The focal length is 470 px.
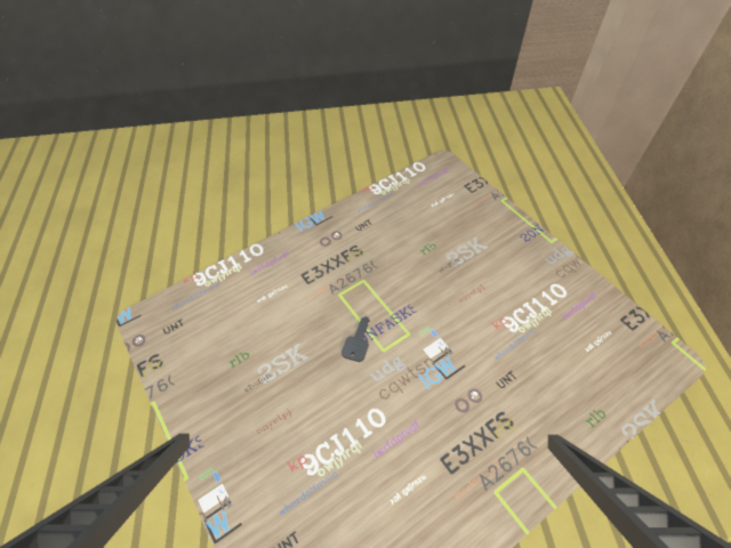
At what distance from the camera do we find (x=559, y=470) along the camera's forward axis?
0.354 m

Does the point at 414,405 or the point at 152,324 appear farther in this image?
the point at 152,324

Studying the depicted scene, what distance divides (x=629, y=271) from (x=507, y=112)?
10.34 inches

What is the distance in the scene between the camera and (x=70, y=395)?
0.396 meters

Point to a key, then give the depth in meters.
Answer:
[356,343], 0.415 meters

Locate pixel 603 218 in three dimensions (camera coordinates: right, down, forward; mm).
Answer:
(252, -59, 499)

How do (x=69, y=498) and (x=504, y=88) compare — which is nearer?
(x=69, y=498)

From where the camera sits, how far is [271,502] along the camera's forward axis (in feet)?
1.131

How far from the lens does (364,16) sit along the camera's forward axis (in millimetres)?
695

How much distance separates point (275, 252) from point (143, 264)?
0.133m

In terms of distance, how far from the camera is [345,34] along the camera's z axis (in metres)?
0.713

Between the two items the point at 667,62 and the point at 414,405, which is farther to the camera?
the point at 667,62

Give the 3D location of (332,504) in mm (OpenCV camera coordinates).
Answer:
(-24, 168, 343)

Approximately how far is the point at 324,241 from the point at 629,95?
3.870 feet

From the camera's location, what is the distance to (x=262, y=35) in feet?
2.292

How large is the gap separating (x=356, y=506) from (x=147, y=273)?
0.297m

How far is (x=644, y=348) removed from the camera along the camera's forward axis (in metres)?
0.410

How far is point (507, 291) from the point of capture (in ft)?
1.466
